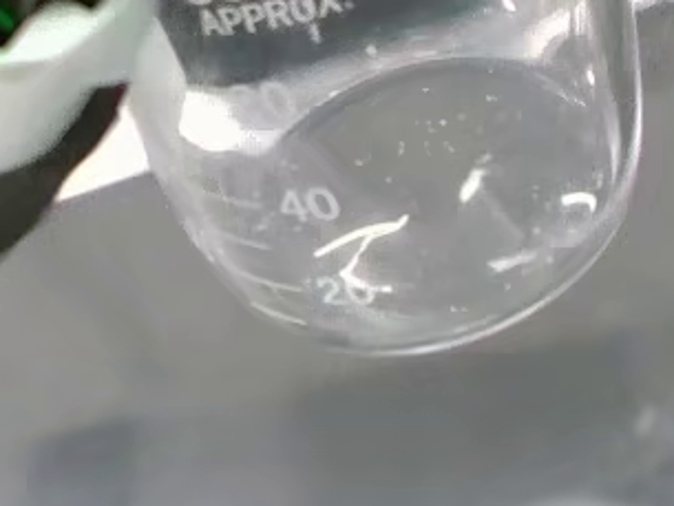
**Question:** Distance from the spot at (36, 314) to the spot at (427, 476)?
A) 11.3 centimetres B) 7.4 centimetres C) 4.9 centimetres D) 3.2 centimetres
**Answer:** A)

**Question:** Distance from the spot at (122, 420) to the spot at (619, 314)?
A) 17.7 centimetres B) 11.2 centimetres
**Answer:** B)

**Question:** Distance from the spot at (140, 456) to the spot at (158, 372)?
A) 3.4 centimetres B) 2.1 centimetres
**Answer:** B)

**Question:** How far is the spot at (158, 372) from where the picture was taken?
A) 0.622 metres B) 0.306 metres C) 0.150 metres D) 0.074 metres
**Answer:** B)

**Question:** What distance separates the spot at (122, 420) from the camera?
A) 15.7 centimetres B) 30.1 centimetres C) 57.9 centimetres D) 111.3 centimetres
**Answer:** B)

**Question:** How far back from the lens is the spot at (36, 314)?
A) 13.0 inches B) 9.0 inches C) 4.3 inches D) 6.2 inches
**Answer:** A)

